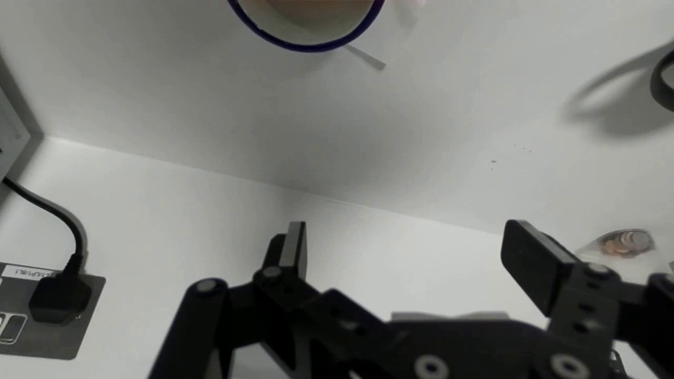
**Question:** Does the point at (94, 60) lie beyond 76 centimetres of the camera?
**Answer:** no

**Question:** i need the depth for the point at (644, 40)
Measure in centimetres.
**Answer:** I'd say 29.8 centimetres.

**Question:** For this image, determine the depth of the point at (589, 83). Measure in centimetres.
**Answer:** Approximately 33.8 centimetres.

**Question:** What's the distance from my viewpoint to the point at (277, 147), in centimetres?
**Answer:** Looks like 45.1 centimetres.

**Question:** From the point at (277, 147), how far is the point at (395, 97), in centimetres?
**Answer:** It comes to 16.2 centimetres.

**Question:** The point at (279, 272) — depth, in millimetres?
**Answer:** The depth is 113 millimetres.

